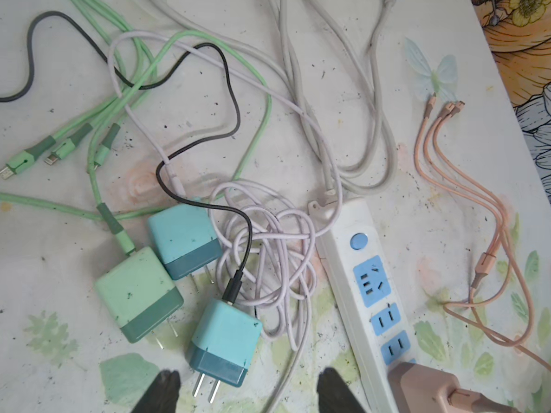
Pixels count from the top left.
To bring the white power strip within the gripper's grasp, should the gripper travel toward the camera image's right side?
yes
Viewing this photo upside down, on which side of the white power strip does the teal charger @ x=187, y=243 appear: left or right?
right
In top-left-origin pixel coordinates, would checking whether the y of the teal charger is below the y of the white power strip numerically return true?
yes
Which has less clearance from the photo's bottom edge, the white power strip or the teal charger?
the white power strip
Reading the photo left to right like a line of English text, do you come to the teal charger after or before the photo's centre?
before
